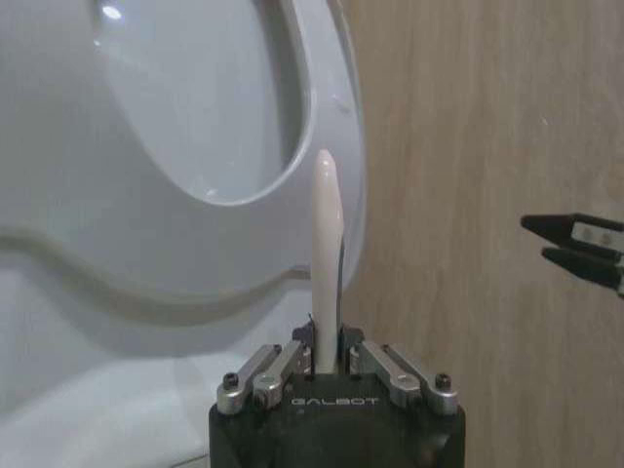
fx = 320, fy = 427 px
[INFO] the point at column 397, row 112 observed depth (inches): 27.0
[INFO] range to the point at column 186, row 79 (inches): 12.2
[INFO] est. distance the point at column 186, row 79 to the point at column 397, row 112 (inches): 19.3
